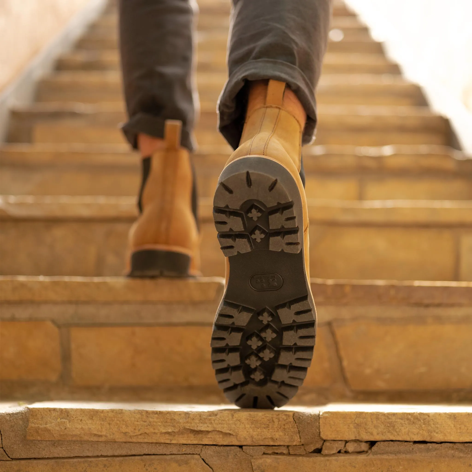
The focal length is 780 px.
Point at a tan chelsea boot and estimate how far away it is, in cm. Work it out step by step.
Location: (265, 257)
Edge pixels: (260, 406), (270, 80)
Apparent span = √((270 - 260)² + (406 - 80)²) = 326 px
Physical span ≈ 38.2 cm
Distance from the camera = focal length · physical span / apparent span = 780 · 38.2 / 326 = 91.4 cm
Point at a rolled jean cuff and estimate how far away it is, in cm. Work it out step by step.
Location: (258, 73)
Edge pixels: (218, 107), (309, 84)
Apparent span = √((309 - 218)² + (107 - 84)²) = 94 px
Physical span ≈ 11.5 cm
Distance from the camera = focal length · physical span / apparent span = 780 · 11.5 / 94 = 95.4 cm
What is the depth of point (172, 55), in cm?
122.0
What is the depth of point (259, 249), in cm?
90.2
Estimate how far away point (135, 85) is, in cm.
120.8
